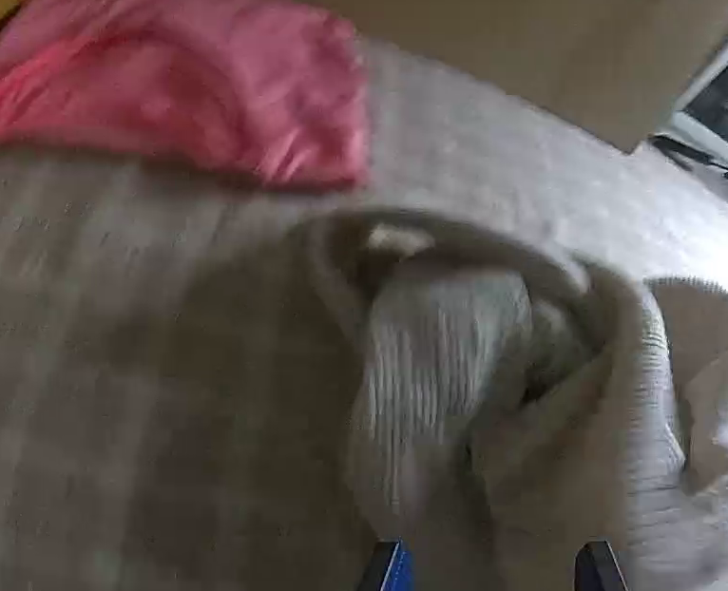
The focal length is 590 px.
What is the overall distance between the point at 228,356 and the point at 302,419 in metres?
0.04

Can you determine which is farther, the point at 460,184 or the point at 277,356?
the point at 460,184

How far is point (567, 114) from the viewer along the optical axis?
506 mm

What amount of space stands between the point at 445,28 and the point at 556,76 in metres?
0.11

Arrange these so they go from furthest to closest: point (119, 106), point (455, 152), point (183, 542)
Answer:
point (455, 152)
point (119, 106)
point (183, 542)

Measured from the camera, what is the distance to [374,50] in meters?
0.45

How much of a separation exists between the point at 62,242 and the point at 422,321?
178mm

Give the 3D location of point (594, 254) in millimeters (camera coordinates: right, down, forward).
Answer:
(162, -33, 395)

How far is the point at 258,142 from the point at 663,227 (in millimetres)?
360

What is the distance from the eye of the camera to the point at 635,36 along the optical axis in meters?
0.45

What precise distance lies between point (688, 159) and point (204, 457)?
0.61m

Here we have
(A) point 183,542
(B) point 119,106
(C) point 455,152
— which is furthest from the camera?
(C) point 455,152

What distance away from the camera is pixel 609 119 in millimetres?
507

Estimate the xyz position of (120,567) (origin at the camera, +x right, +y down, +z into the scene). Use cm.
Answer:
(-9.7, 9.4, 18.9)

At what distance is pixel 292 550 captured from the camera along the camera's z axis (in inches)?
8.54

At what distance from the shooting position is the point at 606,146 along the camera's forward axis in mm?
514

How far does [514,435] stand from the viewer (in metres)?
0.24

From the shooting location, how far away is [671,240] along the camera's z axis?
1.521 ft

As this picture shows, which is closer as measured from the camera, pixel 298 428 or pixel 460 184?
pixel 298 428

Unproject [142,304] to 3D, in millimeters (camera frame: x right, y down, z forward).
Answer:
(-102, 1, 254)

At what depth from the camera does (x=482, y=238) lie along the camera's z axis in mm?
266

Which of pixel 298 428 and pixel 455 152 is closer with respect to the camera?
pixel 298 428

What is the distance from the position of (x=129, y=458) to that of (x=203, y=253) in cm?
10.5
